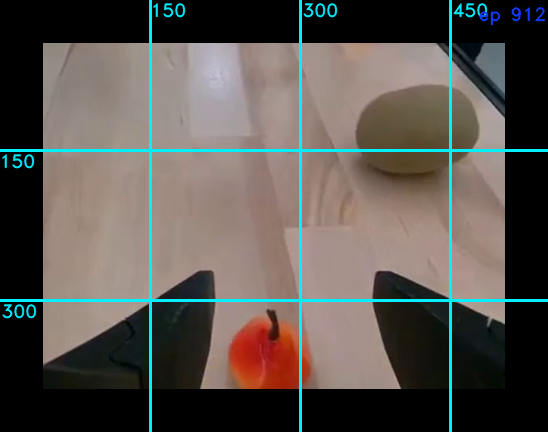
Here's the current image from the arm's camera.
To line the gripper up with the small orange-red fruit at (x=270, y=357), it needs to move 7 mm left.
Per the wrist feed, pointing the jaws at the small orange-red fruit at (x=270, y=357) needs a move down.
